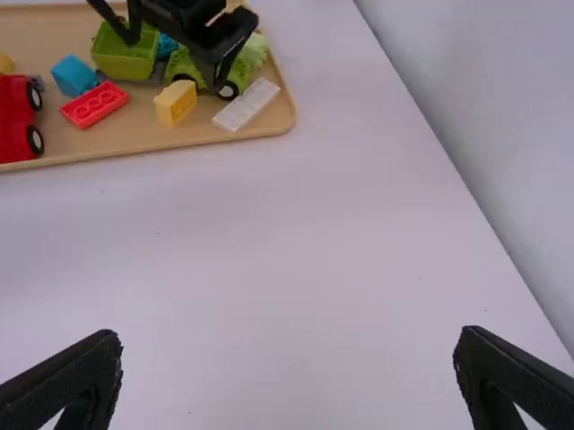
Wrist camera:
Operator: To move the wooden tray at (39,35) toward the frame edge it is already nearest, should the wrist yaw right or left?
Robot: Right.
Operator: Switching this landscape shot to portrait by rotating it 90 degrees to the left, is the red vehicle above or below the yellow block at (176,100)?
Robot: Below.
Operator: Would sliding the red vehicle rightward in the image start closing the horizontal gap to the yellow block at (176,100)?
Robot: Yes.
